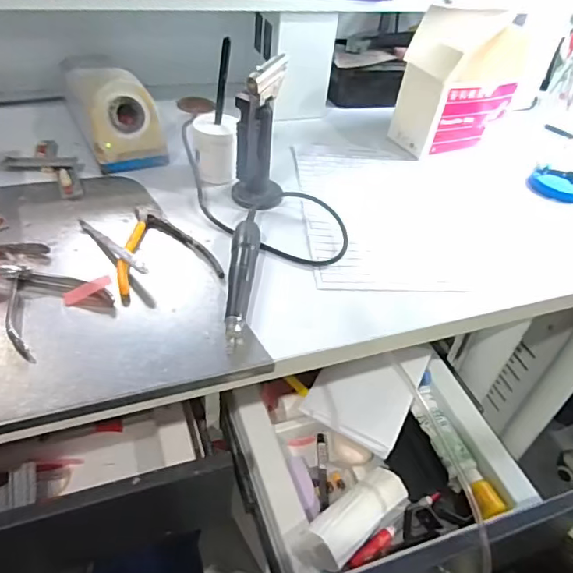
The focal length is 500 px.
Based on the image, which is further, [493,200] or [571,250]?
[493,200]

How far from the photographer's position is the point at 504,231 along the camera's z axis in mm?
631

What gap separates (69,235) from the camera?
512mm

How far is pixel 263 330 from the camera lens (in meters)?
0.450

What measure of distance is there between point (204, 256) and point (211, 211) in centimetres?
8.3

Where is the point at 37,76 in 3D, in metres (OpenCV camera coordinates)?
(-0.391, -0.330, 0.805)

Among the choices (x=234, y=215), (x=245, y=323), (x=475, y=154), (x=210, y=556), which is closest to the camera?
(x=245, y=323)

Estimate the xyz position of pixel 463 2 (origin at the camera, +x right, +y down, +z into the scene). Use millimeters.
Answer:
(290, -464, 843)

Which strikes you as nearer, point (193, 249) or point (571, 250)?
point (193, 249)

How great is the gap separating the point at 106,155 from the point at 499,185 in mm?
522

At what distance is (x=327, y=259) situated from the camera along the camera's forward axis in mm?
531

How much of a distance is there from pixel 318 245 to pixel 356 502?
26.3cm

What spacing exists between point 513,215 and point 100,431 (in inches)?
22.36

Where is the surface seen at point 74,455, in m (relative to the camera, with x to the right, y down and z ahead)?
(-0.219, 0.175, 0.514)

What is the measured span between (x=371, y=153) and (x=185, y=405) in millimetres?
441

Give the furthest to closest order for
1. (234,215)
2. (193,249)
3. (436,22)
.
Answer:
(436,22) → (234,215) → (193,249)

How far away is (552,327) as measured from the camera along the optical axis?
0.789 metres

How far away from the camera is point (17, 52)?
772mm

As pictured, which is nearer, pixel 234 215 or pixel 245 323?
pixel 245 323

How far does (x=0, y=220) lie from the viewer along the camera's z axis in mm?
519

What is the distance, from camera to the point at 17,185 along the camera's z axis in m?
0.582

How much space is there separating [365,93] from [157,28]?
345mm

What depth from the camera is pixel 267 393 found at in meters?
0.579
